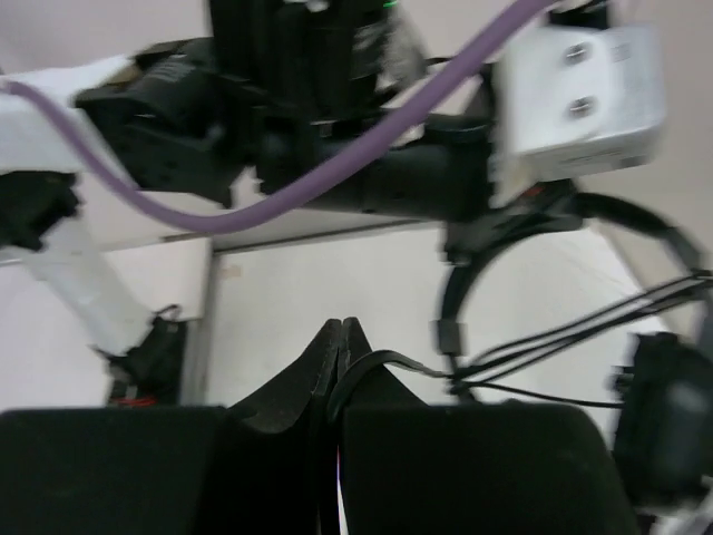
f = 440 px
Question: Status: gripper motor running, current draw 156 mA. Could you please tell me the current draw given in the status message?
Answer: The current draw is 156 mA.

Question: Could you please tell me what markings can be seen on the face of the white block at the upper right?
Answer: It has two round, metallic screw-like spots, one above the other.

Question: Estimate the camera's range to the point located at (451, 323). No need to be exact.
Answer: 31 centimetres.

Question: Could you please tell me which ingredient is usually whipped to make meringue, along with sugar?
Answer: Egg whites.

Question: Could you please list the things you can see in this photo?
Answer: I can see a dark gripper, a purple tube, black cables, black and white robotic equipment, and a pale flat surface.

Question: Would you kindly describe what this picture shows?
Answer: The picture is a wrist-camera view past a dark gripper toward blurry black and white robotic equipment, with a purple tube and cables in front of a pale background.

